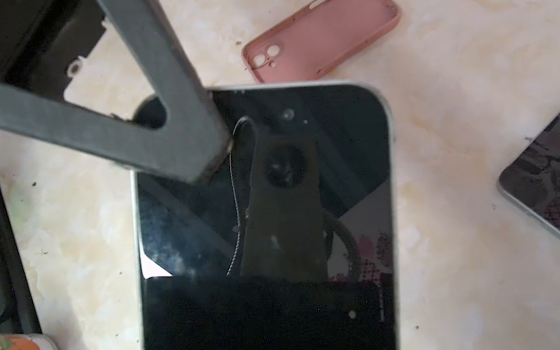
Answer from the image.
The pink case @ (321, 29) appears at a camera distance of 35.2 centimeters.
The distance from the camera to point (110, 153) comes out to 8.5 centimeters.
Of the pair point (513, 174) and point (15, 64), the one farther out is point (513, 174).
The depth of point (552, 171) is 24.3 centimeters.
Point (85, 212) lies at roughly 34.2 centimeters from the camera.
Going straight from the pink case @ (321, 29) to point (137, 19) covers 29.9 centimeters.
Point (137, 19) has a depth from the camera of 8.2 centimeters.
Measured from the camera, point (505, 290) is 22.9 centimeters away.
